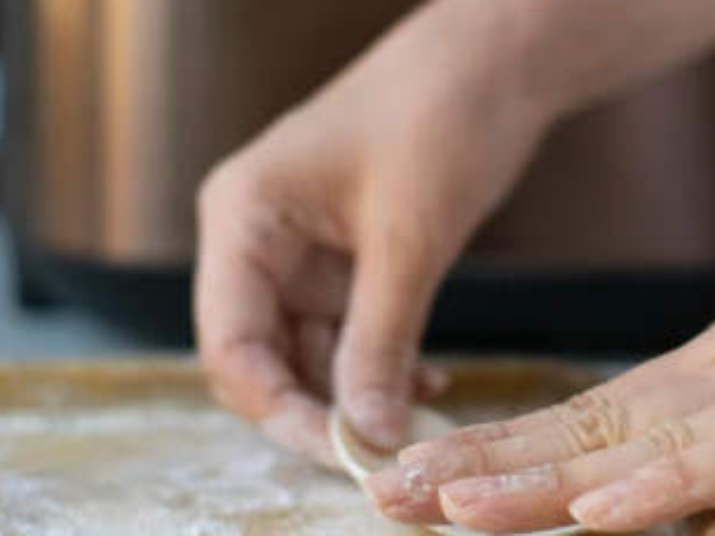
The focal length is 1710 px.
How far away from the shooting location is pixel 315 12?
1.29 metres

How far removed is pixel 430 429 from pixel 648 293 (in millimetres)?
577

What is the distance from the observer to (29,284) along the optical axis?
1573mm

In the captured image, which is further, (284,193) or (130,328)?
(130,328)

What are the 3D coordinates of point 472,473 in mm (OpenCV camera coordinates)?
(44, 79, 653)

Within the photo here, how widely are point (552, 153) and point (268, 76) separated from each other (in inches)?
9.1

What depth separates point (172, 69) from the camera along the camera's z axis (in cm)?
130

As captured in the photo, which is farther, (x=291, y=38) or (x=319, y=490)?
(x=291, y=38)

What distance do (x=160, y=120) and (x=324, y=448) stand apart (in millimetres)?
534

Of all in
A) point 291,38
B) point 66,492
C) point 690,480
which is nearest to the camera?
point 690,480

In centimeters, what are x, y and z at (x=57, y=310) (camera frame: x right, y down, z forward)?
(-28, 4, 162)

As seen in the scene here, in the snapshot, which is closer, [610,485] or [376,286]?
[610,485]

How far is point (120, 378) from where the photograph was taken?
3.08 feet

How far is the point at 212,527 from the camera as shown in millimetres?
752

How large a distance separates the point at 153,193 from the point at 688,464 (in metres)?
0.78

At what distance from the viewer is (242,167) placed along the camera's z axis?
90cm

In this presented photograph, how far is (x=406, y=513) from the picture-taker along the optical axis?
654mm

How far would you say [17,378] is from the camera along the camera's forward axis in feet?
3.05

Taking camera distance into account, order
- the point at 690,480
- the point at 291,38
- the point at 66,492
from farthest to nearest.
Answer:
the point at 291,38 → the point at 66,492 → the point at 690,480

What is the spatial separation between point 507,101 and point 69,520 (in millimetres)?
328

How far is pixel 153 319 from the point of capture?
1392 millimetres

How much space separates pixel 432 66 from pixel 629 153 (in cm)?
49

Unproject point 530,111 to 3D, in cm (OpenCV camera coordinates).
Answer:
(9, -9, 93)
